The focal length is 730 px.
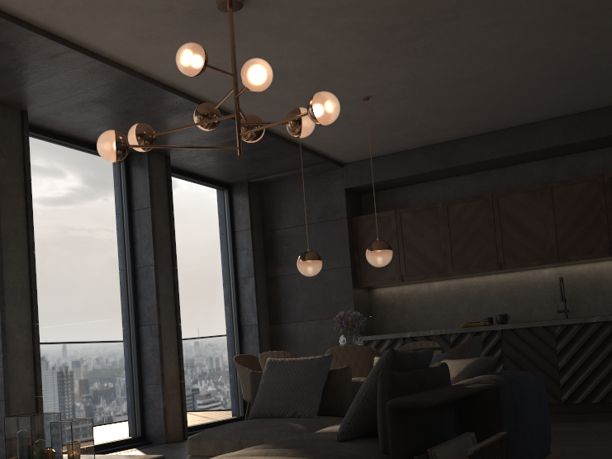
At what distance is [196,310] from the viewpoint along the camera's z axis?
8.34 meters

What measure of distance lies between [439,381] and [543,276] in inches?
203

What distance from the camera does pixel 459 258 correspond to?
27.3 feet

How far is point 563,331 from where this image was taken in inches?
295

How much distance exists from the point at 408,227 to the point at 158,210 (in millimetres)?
2926

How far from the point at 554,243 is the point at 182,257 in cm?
405

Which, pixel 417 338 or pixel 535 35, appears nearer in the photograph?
pixel 535 35

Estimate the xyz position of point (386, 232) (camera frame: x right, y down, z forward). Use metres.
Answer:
(0.95, 0.04, 8.78)

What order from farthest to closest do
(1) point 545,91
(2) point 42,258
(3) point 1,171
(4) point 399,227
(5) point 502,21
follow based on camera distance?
(4) point 399,227 > (1) point 545,91 > (2) point 42,258 > (3) point 1,171 > (5) point 502,21

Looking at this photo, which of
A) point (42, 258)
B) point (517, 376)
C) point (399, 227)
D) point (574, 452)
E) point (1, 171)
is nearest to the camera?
point (517, 376)

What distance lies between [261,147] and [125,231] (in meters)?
1.68

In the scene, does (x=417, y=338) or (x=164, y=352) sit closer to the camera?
(x=164, y=352)

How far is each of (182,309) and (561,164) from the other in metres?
4.48

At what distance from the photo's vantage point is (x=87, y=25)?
4936 millimetres

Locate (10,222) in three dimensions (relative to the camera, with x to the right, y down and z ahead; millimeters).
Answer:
(-2403, -59, 5871)

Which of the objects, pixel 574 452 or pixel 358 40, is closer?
pixel 574 452

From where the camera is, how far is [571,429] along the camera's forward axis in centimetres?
605

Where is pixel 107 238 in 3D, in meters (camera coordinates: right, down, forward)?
(-1.98, 0.09, 7.24)

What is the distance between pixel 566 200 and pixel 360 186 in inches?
92.6

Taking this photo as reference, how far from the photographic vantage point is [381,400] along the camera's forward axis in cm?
305

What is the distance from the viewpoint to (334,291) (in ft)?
29.0

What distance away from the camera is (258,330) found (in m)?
8.90

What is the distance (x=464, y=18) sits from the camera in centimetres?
538
